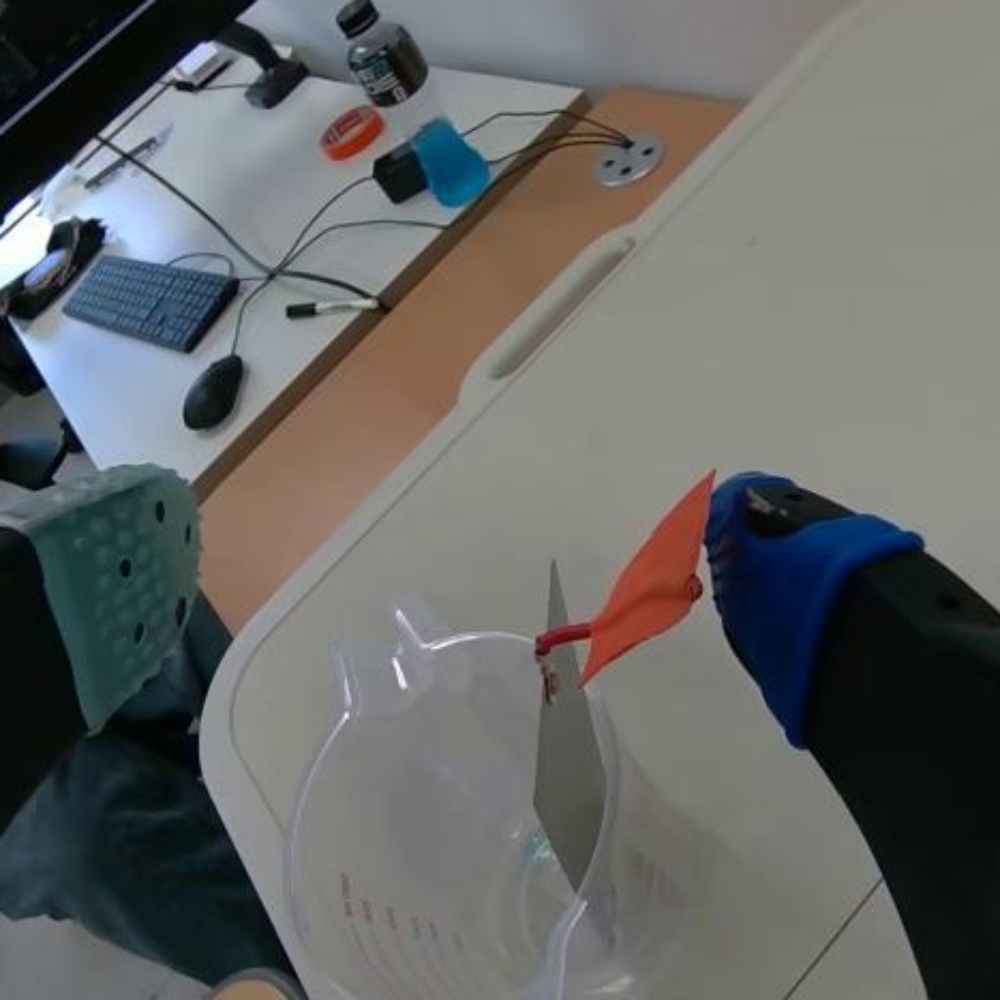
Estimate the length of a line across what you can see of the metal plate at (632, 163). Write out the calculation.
True size ≈ 7.4 cm
Opposite edges: (596, 176), (663, 143)
Size in the image = √((663 − 596)² + (176 − 143)²) = 75 px
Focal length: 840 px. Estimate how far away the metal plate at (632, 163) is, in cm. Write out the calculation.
Depth = focal length × true size ÷ size in the image = 840 × 7.4 ÷ 75 = 82.9 cm
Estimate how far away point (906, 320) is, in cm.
32.9
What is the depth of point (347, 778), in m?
0.23
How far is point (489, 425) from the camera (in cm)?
40.0
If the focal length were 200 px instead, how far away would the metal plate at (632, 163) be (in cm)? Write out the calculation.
Depth = focal length × true size ÷ size in the image = 200 × 7.4 ÷ 75 = 19.7 cm
